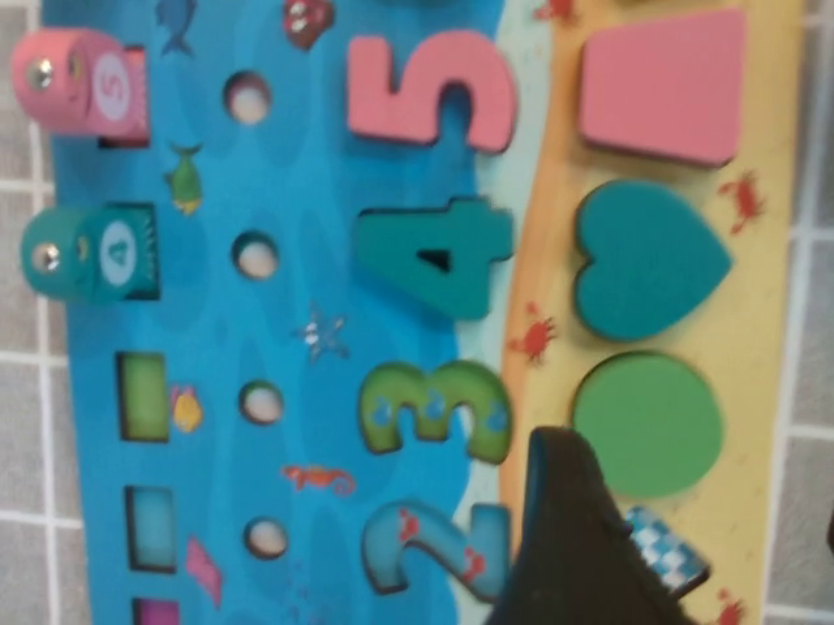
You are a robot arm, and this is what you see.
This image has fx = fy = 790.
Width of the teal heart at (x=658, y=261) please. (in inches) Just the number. 1.3
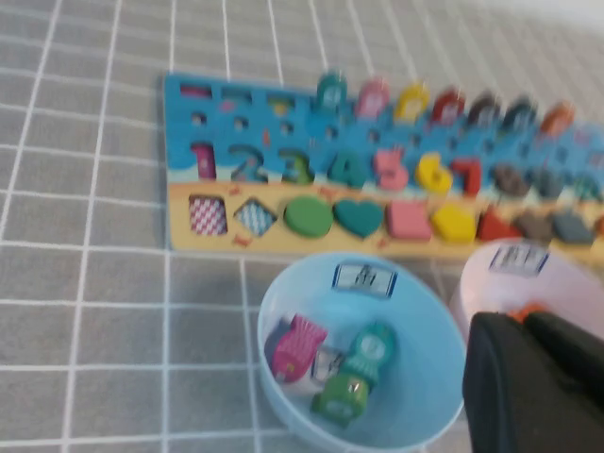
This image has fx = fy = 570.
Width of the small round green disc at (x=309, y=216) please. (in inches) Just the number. 1.3
